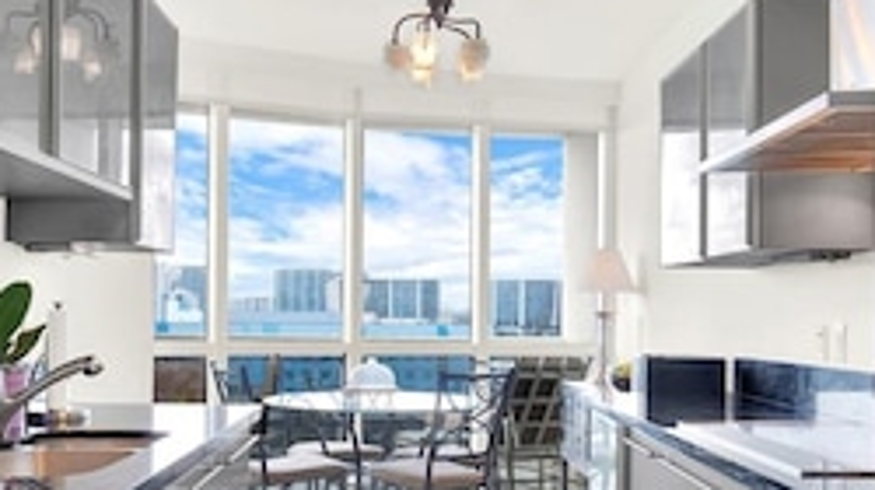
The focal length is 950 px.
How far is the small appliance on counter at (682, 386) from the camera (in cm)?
320.3
